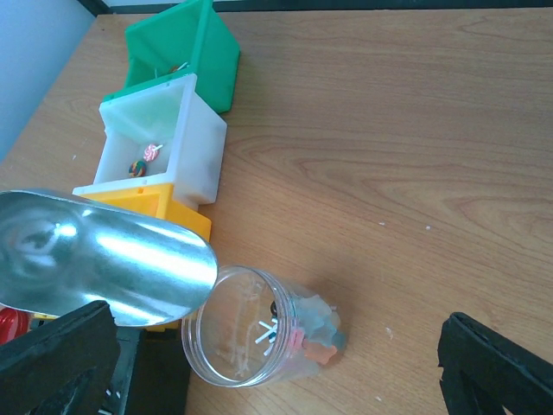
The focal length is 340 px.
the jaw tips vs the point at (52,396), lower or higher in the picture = Higher
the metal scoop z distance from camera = 6.7 inches
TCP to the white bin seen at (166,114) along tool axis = 13.2 inches
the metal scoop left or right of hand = Left
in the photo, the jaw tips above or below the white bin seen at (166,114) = Below
